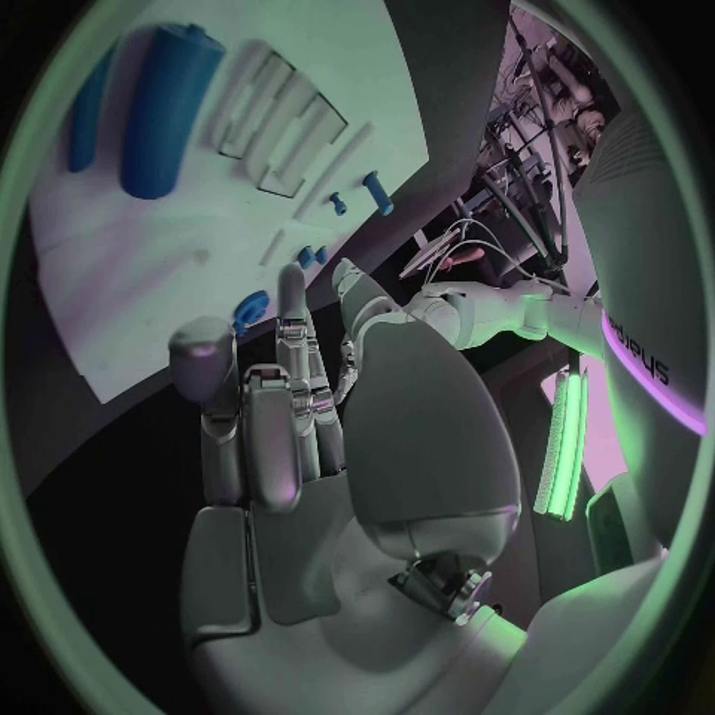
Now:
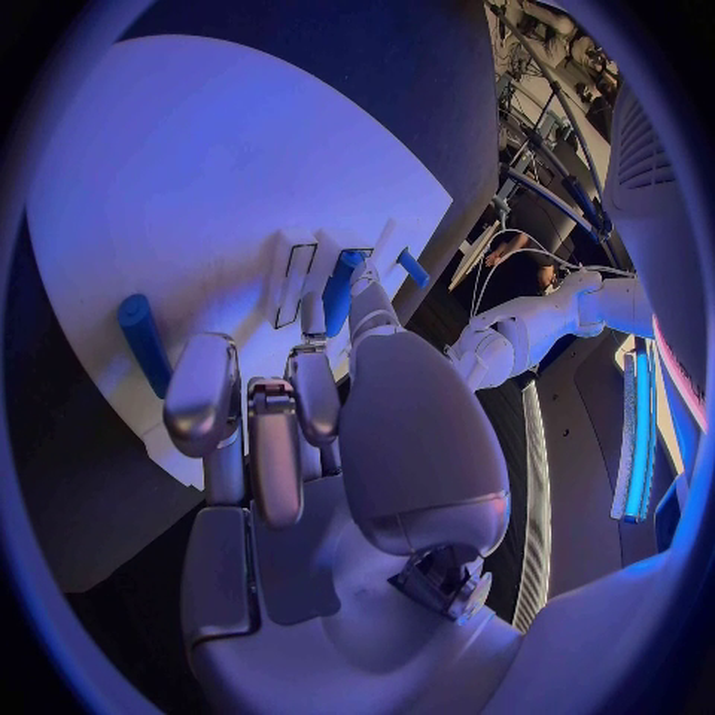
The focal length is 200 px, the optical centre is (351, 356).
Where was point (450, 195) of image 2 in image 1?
[428, 153]
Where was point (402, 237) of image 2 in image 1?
[376, 156]
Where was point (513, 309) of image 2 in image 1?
[465, 287]
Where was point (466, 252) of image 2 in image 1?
[422, 247]
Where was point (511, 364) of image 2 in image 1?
[457, 333]
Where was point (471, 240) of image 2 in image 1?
[429, 236]
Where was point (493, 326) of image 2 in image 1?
[444, 296]
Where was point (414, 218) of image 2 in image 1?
[391, 146]
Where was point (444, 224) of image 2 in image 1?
[414, 183]
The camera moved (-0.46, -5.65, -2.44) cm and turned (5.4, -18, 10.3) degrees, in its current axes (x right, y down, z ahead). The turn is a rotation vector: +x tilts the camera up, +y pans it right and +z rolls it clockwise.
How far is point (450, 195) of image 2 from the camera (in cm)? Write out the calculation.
In image 1: (428, 153)
Lens distortion: too large to triangulate
Depth: about 23.2 cm
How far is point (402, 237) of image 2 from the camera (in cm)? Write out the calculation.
In image 1: (376, 156)
Lens distortion: too large to triangulate
Depth: about 20.2 cm
